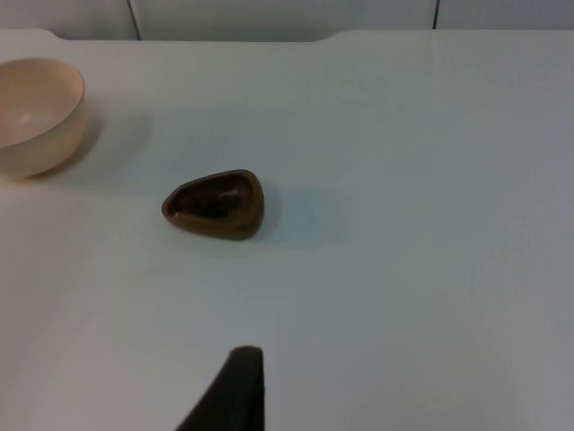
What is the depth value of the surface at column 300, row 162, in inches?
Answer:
22.8 inches
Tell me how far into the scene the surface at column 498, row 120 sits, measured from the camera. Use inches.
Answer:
23.7 inches
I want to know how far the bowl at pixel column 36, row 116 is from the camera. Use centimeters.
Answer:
63.2 centimeters
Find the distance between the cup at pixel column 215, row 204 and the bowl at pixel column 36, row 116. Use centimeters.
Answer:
26.5 centimeters
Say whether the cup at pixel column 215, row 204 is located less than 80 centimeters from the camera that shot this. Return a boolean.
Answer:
true
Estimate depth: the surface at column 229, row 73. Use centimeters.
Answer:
69.4 centimeters
